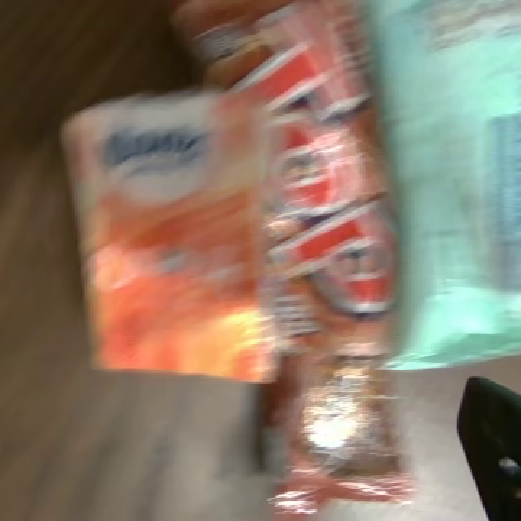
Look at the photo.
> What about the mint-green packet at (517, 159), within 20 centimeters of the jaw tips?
Yep.
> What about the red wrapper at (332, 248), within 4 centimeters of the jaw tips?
Nope.
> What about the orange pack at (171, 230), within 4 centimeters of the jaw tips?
Nope.
